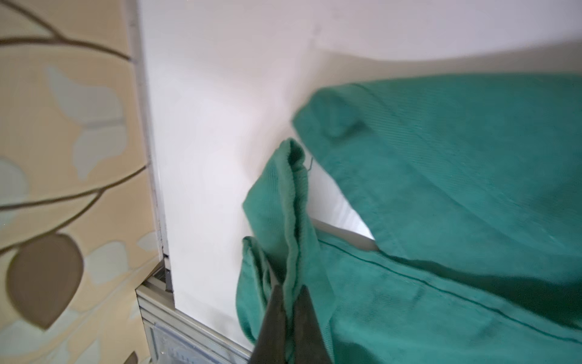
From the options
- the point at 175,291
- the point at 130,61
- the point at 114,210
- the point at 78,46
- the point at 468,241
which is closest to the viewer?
the point at 468,241

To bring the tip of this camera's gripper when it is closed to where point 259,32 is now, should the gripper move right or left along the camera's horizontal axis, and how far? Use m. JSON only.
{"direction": "left", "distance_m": 0.019}

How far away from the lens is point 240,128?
166 mm

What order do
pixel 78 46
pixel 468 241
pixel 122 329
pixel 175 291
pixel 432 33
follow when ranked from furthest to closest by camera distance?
pixel 122 329
pixel 175 291
pixel 78 46
pixel 468 241
pixel 432 33

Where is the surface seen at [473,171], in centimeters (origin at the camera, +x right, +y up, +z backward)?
(10.0, 0.5, -11.0)

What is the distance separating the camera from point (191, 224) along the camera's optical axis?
23.0cm

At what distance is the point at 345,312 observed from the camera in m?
0.183

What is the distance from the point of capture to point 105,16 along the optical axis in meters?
0.199

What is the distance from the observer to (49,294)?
0.732 ft

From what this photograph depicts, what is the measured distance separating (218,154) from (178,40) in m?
0.086

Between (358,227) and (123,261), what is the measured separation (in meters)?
0.336

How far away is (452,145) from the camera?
10.9cm

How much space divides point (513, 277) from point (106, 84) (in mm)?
382

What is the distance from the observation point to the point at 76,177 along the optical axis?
0.215 metres

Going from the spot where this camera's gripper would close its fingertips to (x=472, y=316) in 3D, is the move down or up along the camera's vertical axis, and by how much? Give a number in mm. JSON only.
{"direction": "down", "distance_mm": 35}

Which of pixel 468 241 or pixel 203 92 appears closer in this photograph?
pixel 468 241

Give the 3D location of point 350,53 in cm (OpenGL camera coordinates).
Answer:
(3.6, 7.2, -12.3)

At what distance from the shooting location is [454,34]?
105 mm

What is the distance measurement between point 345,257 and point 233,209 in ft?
0.364

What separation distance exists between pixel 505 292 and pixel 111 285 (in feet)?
1.421

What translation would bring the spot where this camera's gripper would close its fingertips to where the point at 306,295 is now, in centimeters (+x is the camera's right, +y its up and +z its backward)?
(0.7, 0.6, 0.9)

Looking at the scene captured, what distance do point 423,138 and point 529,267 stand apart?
0.104 meters

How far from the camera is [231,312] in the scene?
26.9 cm

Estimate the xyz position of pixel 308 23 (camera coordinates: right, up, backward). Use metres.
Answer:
(0.011, 0.090, -0.124)

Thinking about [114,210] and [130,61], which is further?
[114,210]

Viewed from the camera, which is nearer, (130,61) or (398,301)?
(398,301)

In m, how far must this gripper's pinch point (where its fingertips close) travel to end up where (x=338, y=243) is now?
0.083
